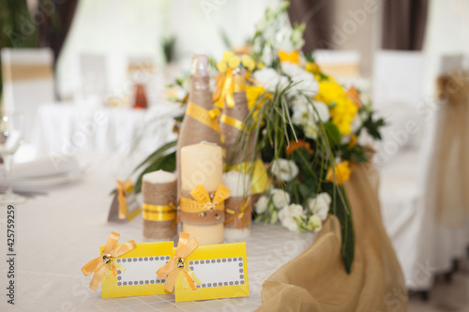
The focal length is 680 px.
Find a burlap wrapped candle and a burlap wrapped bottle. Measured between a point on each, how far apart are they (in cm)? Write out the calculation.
Burlap wrapped candle: at (237, 206), depth ≈ 113.1 cm
Burlap wrapped bottle: at (236, 159), depth ≈ 119.4 cm
Gap across the image ≈ 7.8 cm
Depth gap = 119.4 - 113.1 = 6.3 cm
Distance = sqrt(gap across the image^2 + depth gap^2) = sqrt(7.8^2 + 6.3^2) = 10.0 cm
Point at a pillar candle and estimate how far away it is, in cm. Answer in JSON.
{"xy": [208, 178], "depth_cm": 108.2}
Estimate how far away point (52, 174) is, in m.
1.453
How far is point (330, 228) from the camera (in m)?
1.234
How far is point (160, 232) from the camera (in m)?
1.113
